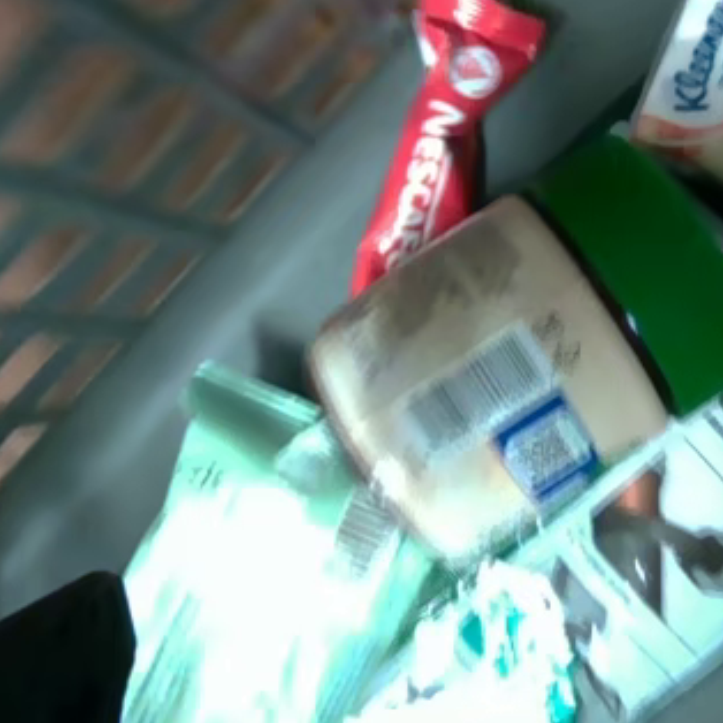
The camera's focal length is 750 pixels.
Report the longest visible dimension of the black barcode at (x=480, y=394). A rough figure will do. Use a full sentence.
Lengthwise, the black barcode at (x=480, y=394) comes in at around 30 millimeters.
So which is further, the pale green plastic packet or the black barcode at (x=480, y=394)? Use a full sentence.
Between the pale green plastic packet and the black barcode at (x=480, y=394), the more distant from the lens is the pale green plastic packet.
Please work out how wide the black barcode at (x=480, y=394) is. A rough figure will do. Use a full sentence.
The real-world width of the black barcode at (x=480, y=394) is close to 13 millimeters.
